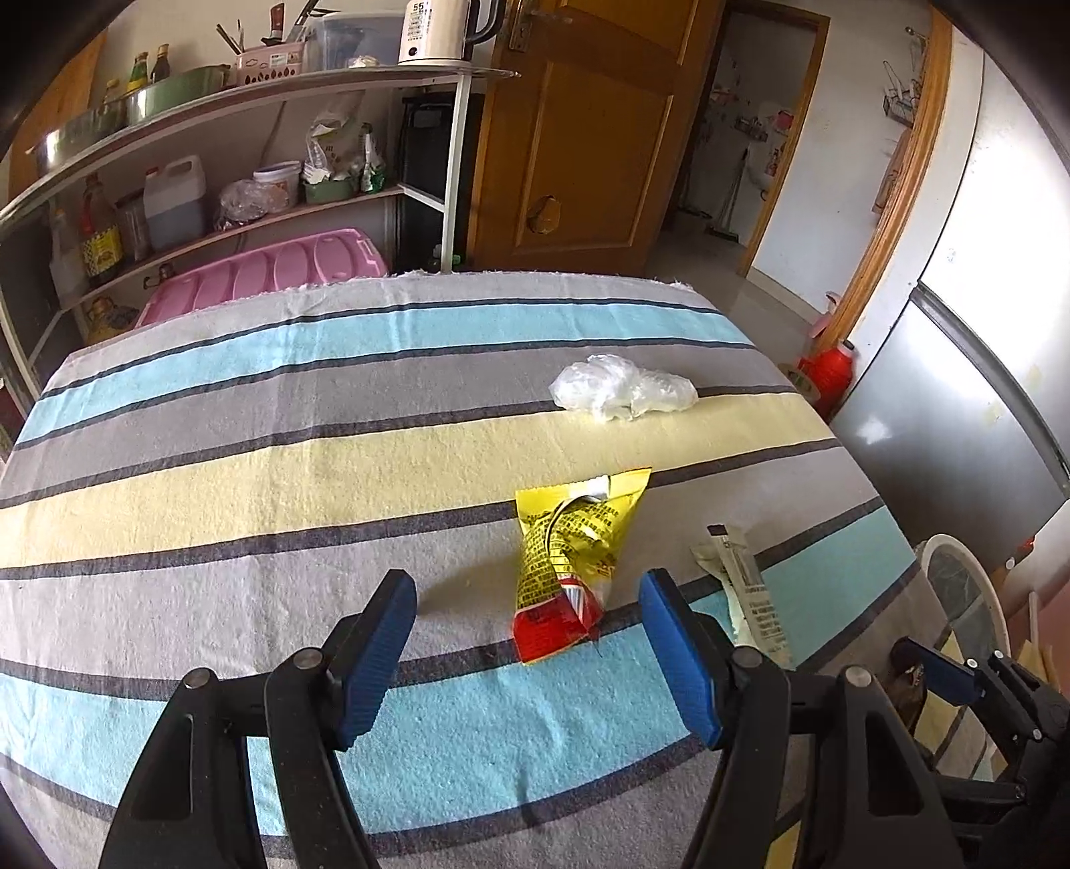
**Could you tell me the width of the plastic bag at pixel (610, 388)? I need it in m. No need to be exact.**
0.03 m

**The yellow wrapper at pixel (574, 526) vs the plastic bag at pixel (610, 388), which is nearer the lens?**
the yellow wrapper

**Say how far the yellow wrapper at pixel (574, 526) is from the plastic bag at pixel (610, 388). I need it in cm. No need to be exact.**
8 cm

